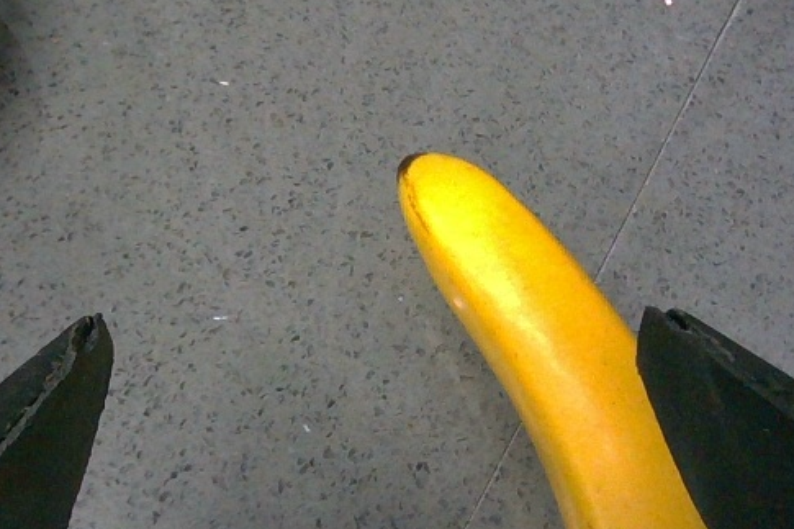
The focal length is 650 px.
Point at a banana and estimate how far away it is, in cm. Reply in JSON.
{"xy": [554, 341], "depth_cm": 16.4}
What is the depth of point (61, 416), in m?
0.083
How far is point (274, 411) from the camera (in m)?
0.193
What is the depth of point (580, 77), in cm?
25.2
